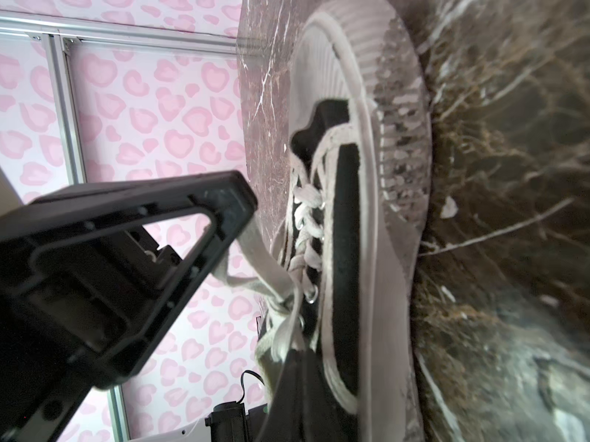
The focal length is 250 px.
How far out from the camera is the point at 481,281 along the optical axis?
3.41 inches

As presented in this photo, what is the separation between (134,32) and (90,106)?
19.4 centimetres

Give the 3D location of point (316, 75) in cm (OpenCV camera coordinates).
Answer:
(0.9, -5.7, 10.4)

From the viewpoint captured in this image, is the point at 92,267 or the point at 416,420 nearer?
the point at 92,267

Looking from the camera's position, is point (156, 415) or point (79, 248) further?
point (156, 415)

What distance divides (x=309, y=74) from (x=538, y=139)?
0.09m

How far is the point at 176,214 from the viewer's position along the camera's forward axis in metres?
0.08

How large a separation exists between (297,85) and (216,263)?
0.10 meters

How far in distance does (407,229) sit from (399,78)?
0.177ft

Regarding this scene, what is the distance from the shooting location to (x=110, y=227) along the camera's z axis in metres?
0.08

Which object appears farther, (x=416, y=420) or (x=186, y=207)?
(x=416, y=420)

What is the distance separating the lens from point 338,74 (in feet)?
0.31

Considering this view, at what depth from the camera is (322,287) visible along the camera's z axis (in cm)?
10.2

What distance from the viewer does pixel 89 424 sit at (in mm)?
681

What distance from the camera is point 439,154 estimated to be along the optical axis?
0.320ft

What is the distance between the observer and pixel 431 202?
104 millimetres

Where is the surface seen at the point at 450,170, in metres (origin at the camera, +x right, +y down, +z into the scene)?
(0.060, -0.018, 0.094)
